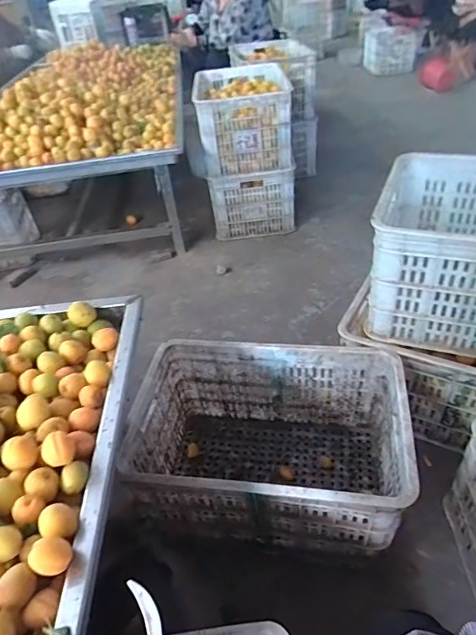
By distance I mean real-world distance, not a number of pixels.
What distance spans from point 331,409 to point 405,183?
1.836 ft

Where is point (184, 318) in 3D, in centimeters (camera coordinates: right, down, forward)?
(-19.0, 0.9, 153.9)

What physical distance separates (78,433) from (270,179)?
143.6cm

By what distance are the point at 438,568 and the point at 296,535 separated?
287mm

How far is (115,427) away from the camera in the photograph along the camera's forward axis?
1.918 feet

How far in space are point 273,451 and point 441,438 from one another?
0.404 metres

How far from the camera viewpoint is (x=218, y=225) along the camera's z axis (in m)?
1.894

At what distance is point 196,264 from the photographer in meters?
1.780

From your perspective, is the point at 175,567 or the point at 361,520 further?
the point at 175,567

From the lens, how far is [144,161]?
1.528m

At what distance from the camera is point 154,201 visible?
2.084 m

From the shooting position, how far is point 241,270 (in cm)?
171.9

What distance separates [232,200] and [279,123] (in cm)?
34.0

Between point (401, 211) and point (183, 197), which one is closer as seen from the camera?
point (401, 211)

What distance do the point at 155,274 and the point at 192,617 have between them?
4.145ft

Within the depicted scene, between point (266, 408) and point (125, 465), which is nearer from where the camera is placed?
point (125, 465)

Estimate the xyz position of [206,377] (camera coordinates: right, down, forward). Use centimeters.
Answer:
(-7.5, 14.8, 103.0)

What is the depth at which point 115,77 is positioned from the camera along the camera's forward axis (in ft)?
7.964

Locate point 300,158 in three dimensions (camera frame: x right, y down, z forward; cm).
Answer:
(33.0, -82.0, 231.9)

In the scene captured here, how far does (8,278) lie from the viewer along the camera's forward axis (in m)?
1.832

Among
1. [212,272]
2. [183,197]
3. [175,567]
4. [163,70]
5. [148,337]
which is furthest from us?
[163,70]

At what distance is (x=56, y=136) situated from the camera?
1565 millimetres

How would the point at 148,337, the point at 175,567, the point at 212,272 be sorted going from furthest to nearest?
the point at 212,272 → the point at 148,337 → the point at 175,567
